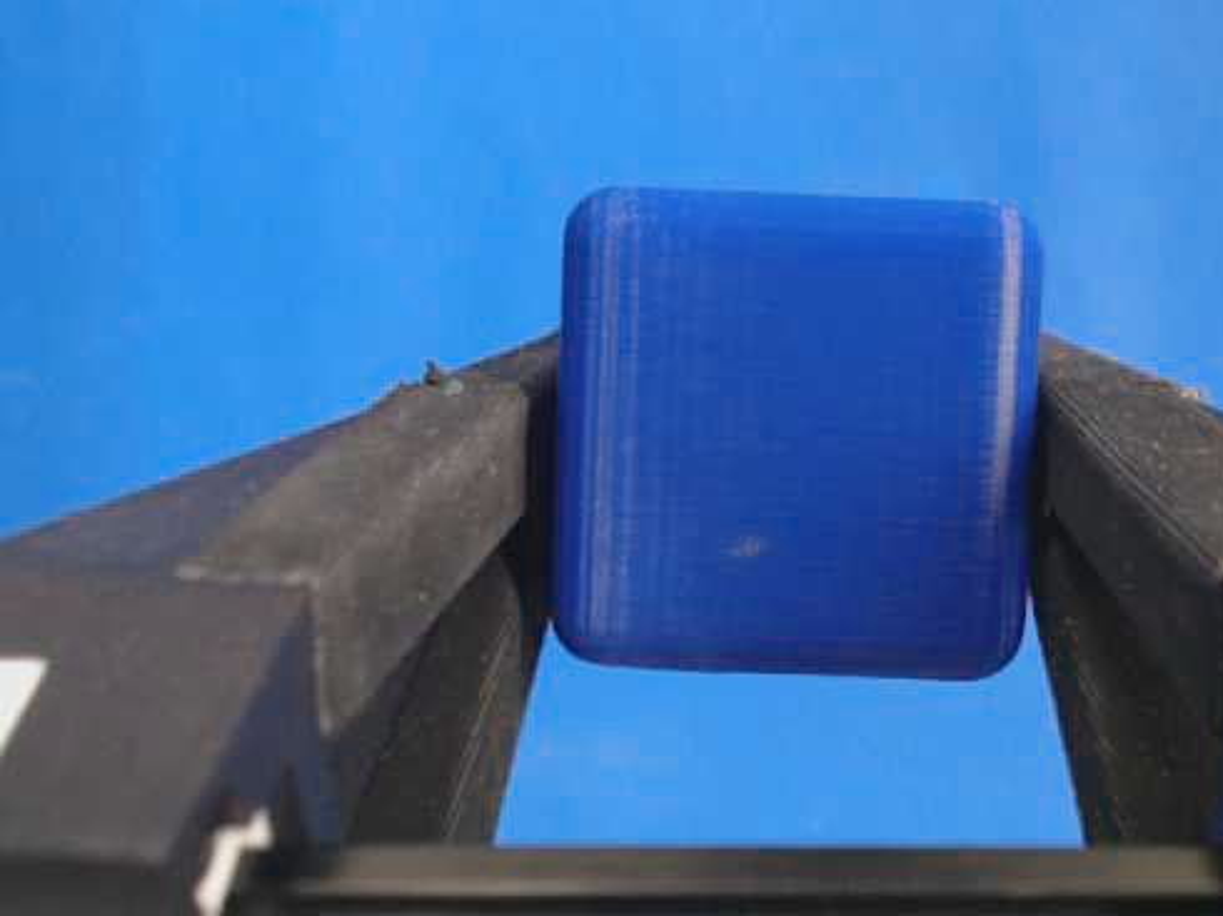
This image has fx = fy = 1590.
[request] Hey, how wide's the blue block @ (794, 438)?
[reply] Roughly 4.0 centimeters
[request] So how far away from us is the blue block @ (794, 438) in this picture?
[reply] Roughly 13.5 centimeters
